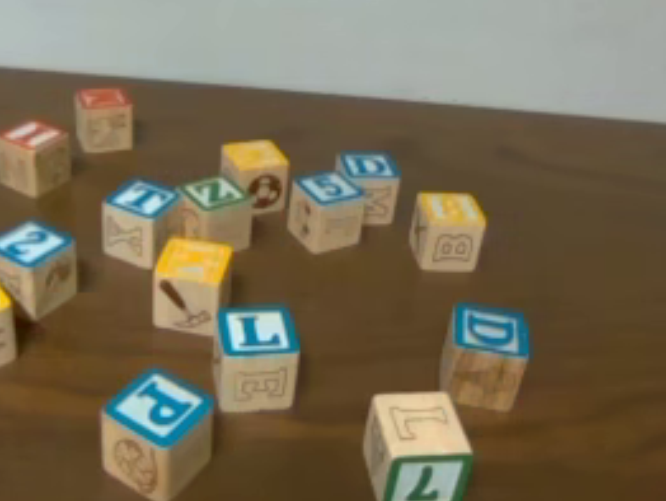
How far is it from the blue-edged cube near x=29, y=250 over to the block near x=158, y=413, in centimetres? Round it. Close to 12 cm.
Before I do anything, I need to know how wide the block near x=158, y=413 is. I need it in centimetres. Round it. About 4 cm.
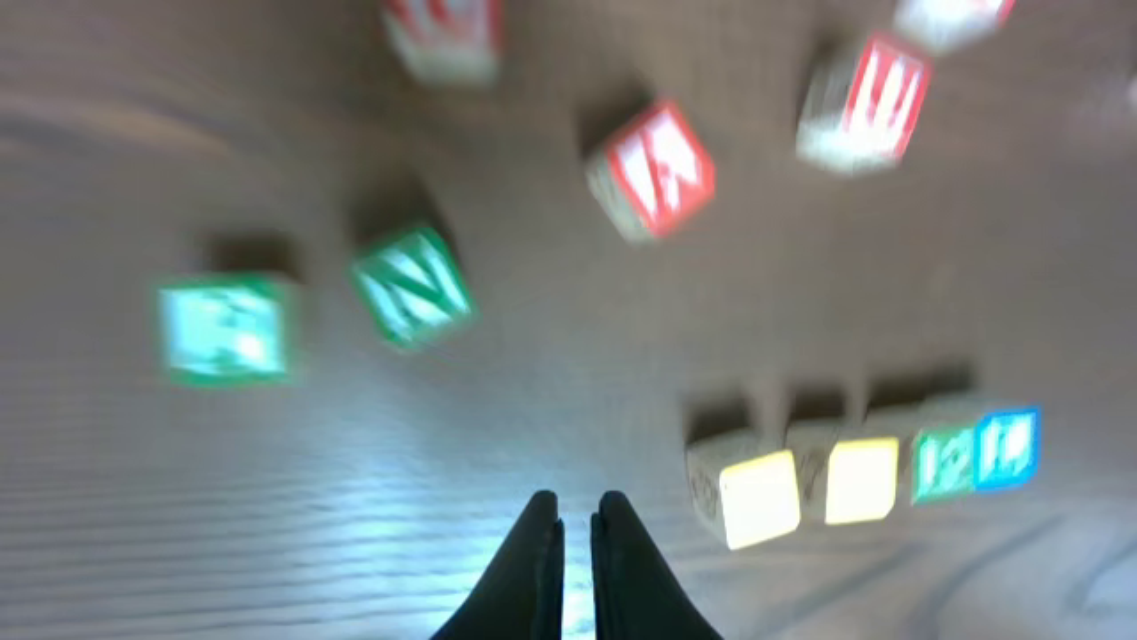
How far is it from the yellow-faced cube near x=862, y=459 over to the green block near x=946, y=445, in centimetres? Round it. Close to 4 cm.
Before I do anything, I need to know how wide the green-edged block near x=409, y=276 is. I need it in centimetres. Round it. About 3 cm.
